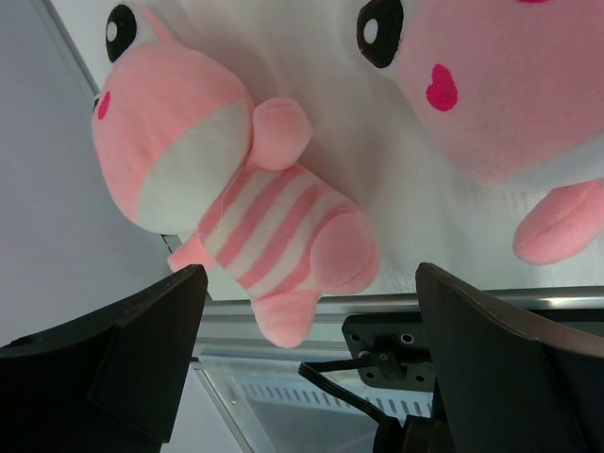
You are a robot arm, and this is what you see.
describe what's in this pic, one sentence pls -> Two pink and white plush toys lie on a white surface, with two black gripper fingers at the bottom of the view and a metal edge, a black bracket and a cable near them.
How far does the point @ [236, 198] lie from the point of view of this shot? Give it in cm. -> About 19.3 centimetres.
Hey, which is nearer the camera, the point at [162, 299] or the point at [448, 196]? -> The point at [162, 299].
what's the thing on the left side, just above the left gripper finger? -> It's a pink and white plush toy with a striped body.
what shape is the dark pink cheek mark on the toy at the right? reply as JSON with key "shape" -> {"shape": "heart"}
